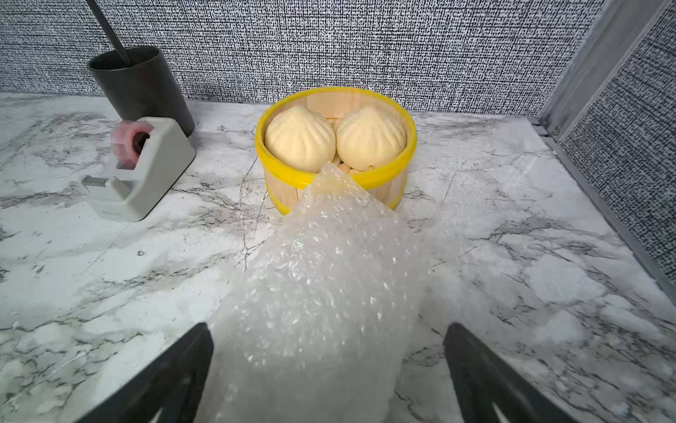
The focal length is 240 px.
Q: Estimate the camera's range to the black cup at [143, 88]. In cm, please. Just the number.
A: 28
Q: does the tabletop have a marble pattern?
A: Yes, it's white with grey marble veining.
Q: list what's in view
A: dark cup, tape dispenser, steamer basket, two buns, bubble wrap
Q: Depth reading at the point at [283, 134]? In cm, please. Just the number.
A: 23
Q: please estimate depth for the yellow basket at [281, 170]
In cm, please. Just the number.
A: 20
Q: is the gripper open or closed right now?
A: The gripper is open, with its two fingers well apart.
